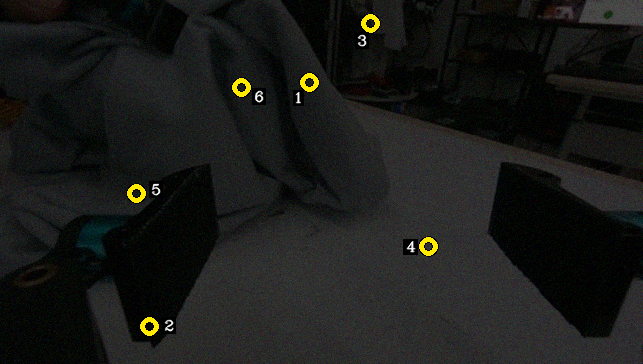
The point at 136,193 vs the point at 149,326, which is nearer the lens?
Of the point at 149,326 and the point at 136,193, the one nearer the lens is the point at 149,326.
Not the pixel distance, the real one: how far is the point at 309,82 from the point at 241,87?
distance from the point at 309,82 to the point at 241,87 is roughly 4.1 centimeters
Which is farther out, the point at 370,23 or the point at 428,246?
Of the point at 370,23 and the point at 428,246, the camera is farther from the point at 370,23.
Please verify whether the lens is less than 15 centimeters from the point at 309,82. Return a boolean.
false
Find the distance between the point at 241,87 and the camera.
The camera depth at the point at 241,87 is 19.9 centimeters.
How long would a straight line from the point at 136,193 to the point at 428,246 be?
As the crow flies, the point at 136,193 to the point at 428,246 is 18.6 centimeters.
